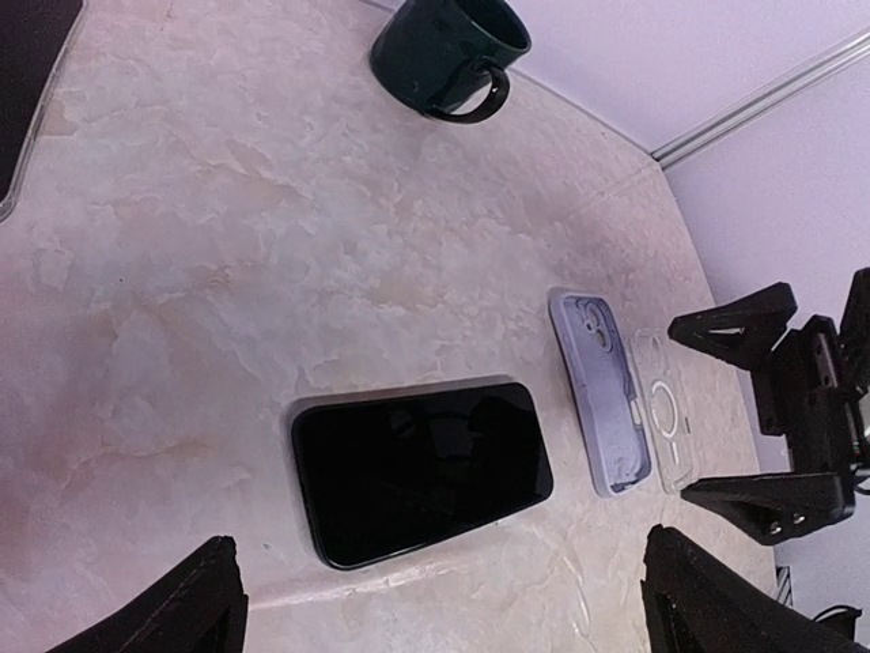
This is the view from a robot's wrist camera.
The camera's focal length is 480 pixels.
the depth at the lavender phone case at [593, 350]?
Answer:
Somewhere near 0.354 m.
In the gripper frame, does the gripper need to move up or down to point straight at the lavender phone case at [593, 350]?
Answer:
You'd move down.
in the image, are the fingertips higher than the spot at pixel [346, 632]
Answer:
Yes.
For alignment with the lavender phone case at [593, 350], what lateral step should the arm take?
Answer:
Probably 0.120 m to the right.
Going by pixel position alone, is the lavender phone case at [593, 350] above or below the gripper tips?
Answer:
In the picture, the lavender phone case at [593, 350] is above the gripper tips.
